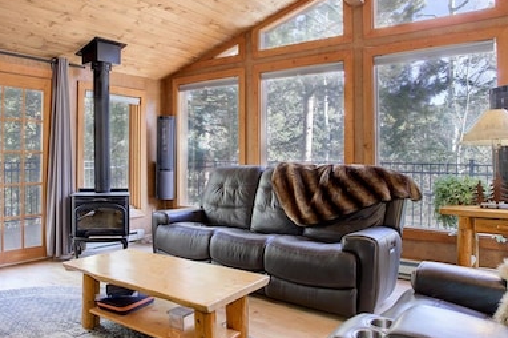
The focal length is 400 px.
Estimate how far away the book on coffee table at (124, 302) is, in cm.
251.0
